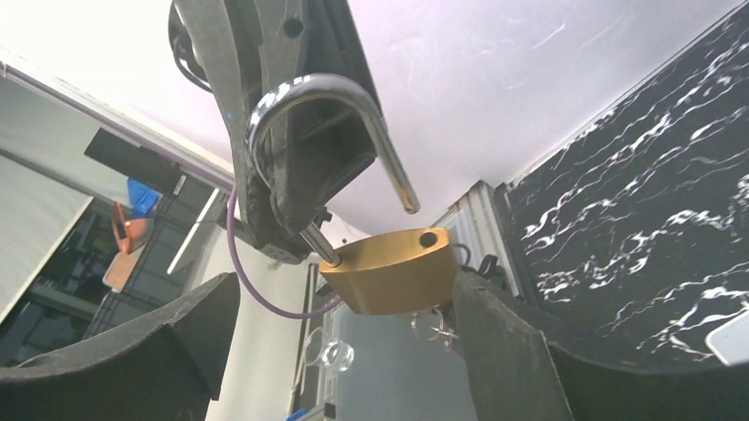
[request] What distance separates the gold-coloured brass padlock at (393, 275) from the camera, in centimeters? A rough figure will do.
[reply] 17 centimeters
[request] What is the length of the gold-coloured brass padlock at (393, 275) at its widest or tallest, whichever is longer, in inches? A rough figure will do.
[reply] 2 inches
